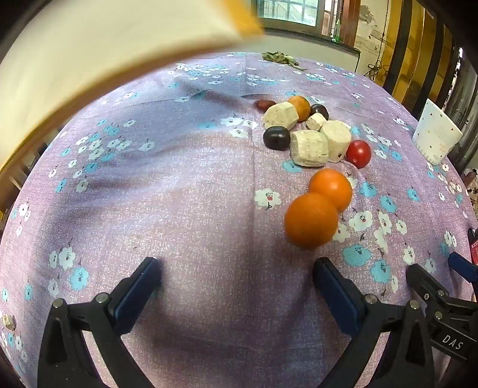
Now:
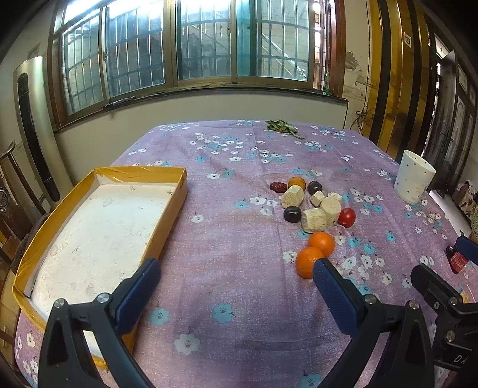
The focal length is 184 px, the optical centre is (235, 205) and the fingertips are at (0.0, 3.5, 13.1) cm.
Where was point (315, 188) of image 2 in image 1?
[314, 110]
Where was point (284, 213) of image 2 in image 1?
[265, 134]
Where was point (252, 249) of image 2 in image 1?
[208, 183]
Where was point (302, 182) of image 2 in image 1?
[295, 100]
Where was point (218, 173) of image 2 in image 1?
[189, 95]
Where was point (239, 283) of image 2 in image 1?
[178, 236]
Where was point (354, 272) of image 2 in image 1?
[368, 237]
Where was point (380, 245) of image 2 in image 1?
[402, 203]
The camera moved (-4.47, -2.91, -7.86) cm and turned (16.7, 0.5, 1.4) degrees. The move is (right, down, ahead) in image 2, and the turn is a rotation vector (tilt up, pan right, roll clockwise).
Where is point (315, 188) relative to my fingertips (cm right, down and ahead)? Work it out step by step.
Same point in image 1: (314, 110)
Lens distortion: too large to triangulate
Depth by eye: about 29.6 cm
Right of the camera: about 13.7 cm
Down from the camera: about -3.0 cm
From the fingertips = (right, down, depth) - fingertips = (13.7, -3.0, 29.6) - (0.0, 3.5, 13.1) = (13.7, -6.5, 16.5) cm
Between the fingers? no
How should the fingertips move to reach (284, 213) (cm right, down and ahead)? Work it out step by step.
Same point in image 1: (265, 134)
Lens distortion: small
Corrected for the turn = (265, 134) rotated by (-16.7, -0.5, -1.4) degrees = (260, 190)
Disparity in x = 260 - 284 = -24 px
Pixels from centre = 260 - 235 = 25 px
Depth = (focal length * move right - pixels from centre * move ahead) / disparity = (184 * (-4.47) - 25 * (-7.86)) / (-24) = (-822.48 - (-196.5)) / (-24) = -625.98 / (-24) = 26.1 cm
Right of the camera: about 7.1 cm
Down from the camera: about 1.1 cm
From the fingertips = (right, down, depth) - fingertips = (7.1, 1.1, 26.1) - (0.0, 3.5, 13.1) = (7.1, -2.4, 13.0) cm
Between the fingers? no
